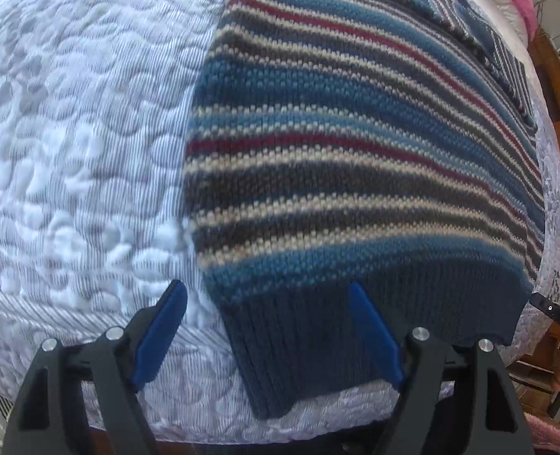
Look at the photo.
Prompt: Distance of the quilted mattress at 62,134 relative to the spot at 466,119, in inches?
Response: 13.3 in.

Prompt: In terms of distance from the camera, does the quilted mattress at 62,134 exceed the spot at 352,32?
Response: No.

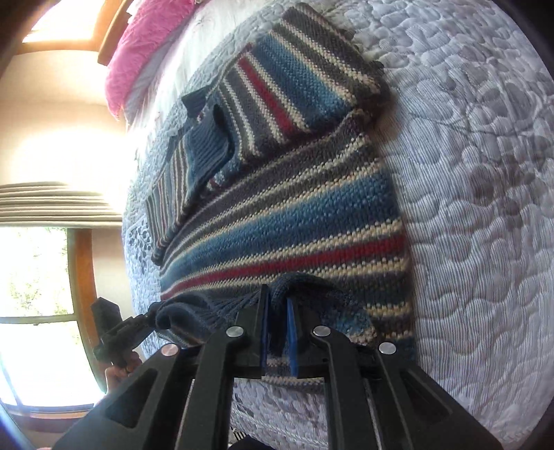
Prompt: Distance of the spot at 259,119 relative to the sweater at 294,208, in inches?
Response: 4.0 in.

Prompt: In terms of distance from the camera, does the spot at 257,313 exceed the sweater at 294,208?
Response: No.

